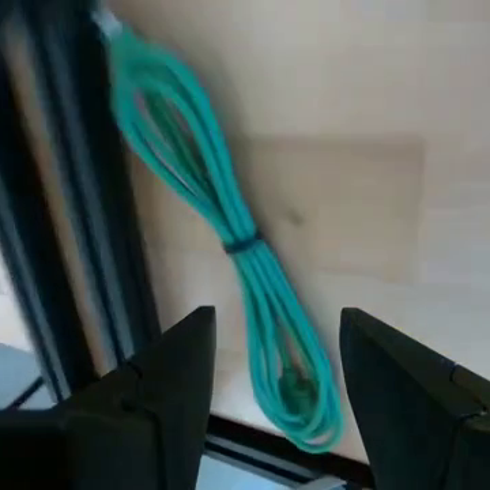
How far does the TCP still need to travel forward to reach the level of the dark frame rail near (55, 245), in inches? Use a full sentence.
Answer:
The approach-axis offset between the TCP and the dark frame rail near (55, 245) is 3.8 in.
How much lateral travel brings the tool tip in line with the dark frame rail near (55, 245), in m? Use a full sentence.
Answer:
The TCP must translate sideways to align with the dark frame rail near (55, 245), by 0.095 m left.
